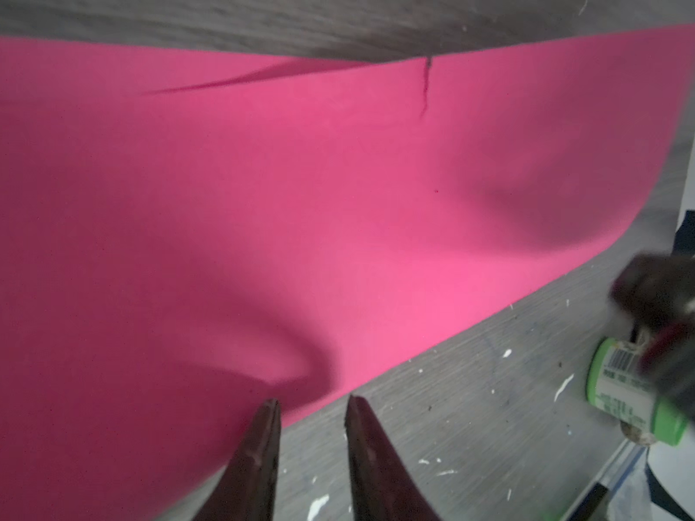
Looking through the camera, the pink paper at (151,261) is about 7 cm away.
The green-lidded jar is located 31 cm from the end effector's fingertips.
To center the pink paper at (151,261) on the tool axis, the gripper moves 4 cm left and 5 cm up.
